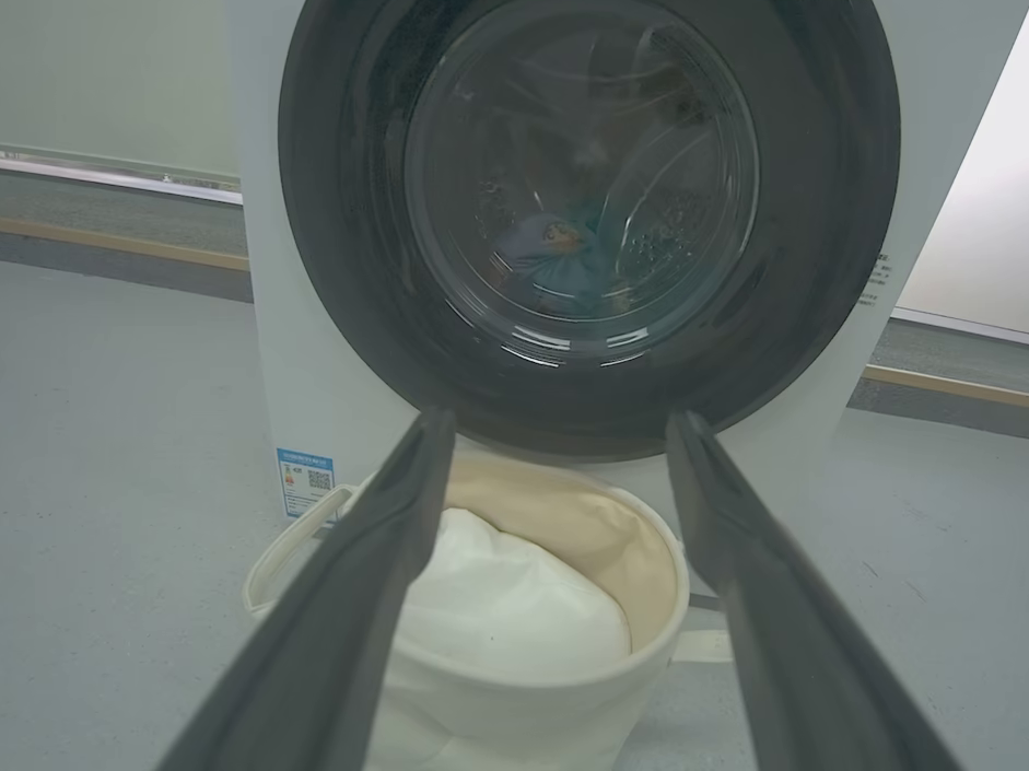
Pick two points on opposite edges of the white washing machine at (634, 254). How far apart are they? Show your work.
Real size ≈ 59.5 cm
Edge pixels: (250, 254), (916, 254)
Apparent size = 916 - 250 = 666 px
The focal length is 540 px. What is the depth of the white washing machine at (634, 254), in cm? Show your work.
Depth = focal length * real size / apparent size = 540 * 59.5 / 666 = 48.2 cm
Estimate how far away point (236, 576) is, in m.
0.63
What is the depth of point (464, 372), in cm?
50.8
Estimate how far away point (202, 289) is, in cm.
131.8
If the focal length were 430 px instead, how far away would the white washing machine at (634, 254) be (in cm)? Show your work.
Depth = focal length * real size / apparent size = 430 * 59.5 / 666 = 38.4 cm
